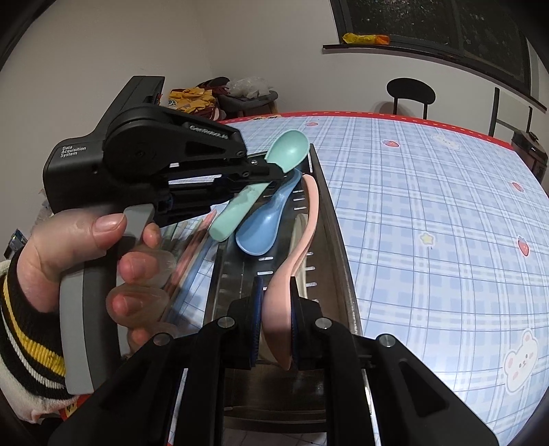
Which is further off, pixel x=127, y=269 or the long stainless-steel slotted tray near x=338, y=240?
I'd go with the long stainless-steel slotted tray near x=338, y=240.
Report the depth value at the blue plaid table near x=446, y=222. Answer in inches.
6.8 in or so.
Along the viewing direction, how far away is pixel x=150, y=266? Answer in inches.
Its depth is about 3.6 in.
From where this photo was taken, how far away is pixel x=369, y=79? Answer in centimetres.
Pixel x=369, y=79 sits about 84.1 cm away.
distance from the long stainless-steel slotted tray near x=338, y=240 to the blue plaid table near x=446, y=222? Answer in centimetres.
Straight line: 14.6 cm.
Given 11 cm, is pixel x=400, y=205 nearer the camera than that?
no
